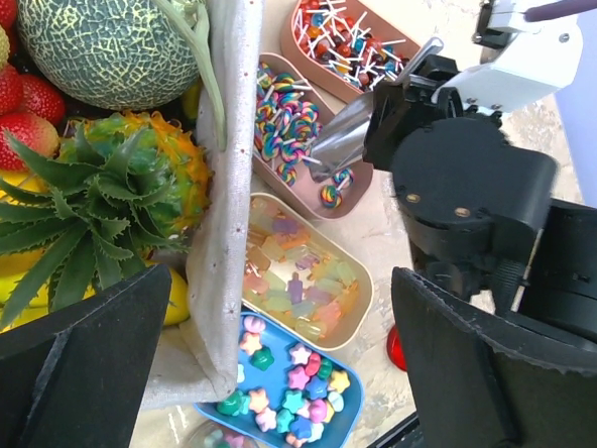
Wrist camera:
Which of the two, the blue tray seen at (275, 337) or the red disc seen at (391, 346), is closer to the gripper's fingertips right now?
blue tray
I'm trying to figure out the layout here. Is the red disc on the left or the right of the pink star candy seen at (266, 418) in the photo?
right
In the frame, which way do you look from the pink star candy to find the blue tray seen at (275, 337): down or up?
up
Say the robot moves its gripper 1.6 cm forward in the direction it's pointing. Would the fingertips end up past where they'd be level with the pink star candy?
No.
